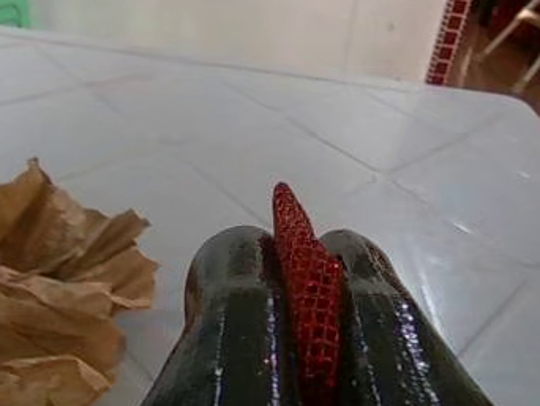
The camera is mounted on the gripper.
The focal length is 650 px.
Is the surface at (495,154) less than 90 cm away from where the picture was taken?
yes
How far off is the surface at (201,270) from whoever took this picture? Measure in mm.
The surface at (201,270) sits about 86 mm away.
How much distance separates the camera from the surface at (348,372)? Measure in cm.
Around 6.4 cm.
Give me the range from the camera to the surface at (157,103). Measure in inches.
Close to 19.4 in.
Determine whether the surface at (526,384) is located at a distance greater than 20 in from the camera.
no
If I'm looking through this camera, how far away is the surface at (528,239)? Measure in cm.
Estimated at 39.5 cm.
